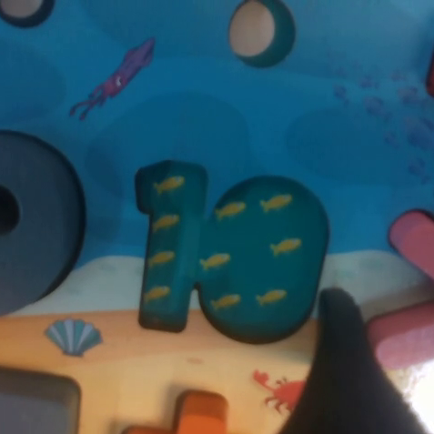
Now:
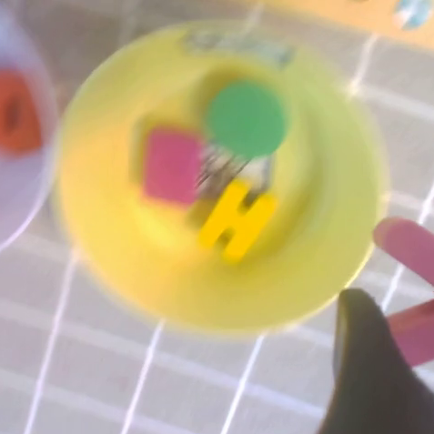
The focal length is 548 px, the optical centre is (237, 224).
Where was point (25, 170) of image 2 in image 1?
out of view
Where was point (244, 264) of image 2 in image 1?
out of view
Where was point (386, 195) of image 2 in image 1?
out of view
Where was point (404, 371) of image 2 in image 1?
on the gripper
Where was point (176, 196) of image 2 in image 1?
out of view
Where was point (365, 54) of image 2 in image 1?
out of view
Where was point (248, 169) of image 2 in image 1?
out of view
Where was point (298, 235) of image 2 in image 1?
out of view
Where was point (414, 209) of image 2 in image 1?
out of view
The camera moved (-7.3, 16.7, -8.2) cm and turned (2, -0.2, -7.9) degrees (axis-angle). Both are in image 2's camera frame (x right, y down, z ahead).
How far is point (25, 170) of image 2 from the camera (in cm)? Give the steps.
Same point in image 1: out of view, so can't triangulate
Depth ≈ 24.8 cm
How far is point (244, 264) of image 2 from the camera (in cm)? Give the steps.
Same point in image 1: out of view, so can't triangulate
Depth ≈ 25.1 cm
